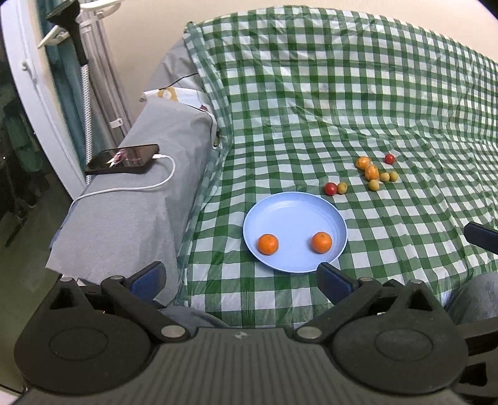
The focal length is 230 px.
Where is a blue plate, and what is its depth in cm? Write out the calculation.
Pixel: (291, 215)
Edges: (243, 232), (347, 232)
Size in pixels = 347 − 243 = 104 px
Actual size ≈ 19.5 cm
Distance = focal length × actual size ÷ size in pixels = 230 × 19.5 ÷ 104 = 43.1 cm
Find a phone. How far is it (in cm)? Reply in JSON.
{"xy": [132, 159], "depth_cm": 37.7}
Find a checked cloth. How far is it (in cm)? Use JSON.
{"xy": [308, 90], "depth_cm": 66.1}
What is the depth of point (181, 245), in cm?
41.8
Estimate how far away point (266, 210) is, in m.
0.474
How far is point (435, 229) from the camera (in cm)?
38.3
